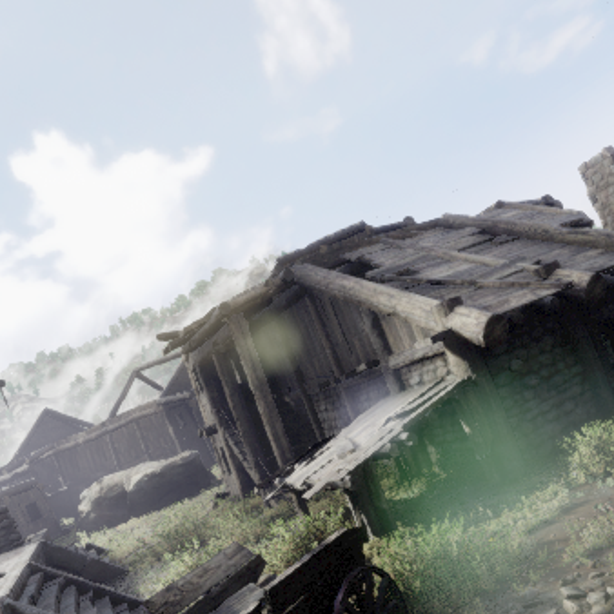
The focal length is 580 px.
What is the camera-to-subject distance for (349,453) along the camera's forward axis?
30.6ft

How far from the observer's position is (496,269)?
1200 centimetres

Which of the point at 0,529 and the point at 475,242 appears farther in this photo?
the point at 0,529

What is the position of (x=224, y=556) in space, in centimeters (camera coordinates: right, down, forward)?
(-99, 304, 671)

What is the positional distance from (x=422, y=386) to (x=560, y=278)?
10.7ft

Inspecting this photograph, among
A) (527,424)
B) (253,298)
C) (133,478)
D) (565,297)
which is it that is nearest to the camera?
(527,424)

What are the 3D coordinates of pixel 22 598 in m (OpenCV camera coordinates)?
(-3.99, 4.12, 7.80)

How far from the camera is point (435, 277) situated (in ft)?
41.0

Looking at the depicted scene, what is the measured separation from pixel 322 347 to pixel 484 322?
6229 millimetres

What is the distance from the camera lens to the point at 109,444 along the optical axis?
121 ft

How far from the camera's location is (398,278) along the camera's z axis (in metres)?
12.1

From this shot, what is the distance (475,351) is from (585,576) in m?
4.99

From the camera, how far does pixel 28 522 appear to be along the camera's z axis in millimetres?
27884

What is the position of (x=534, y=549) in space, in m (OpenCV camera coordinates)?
(2.63, 2.81, 6.35)

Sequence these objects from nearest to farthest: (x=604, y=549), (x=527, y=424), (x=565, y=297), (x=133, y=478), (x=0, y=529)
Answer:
1. (x=604, y=549)
2. (x=527, y=424)
3. (x=565, y=297)
4. (x=0, y=529)
5. (x=133, y=478)

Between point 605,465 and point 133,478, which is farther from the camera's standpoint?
point 133,478

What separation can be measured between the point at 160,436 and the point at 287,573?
32.5 metres

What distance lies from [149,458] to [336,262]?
25.5m

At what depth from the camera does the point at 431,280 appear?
11.7 meters

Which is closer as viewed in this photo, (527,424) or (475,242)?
(527,424)

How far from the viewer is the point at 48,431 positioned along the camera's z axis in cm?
4481

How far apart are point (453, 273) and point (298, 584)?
28.7 ft

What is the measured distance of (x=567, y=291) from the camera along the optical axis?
10785mm
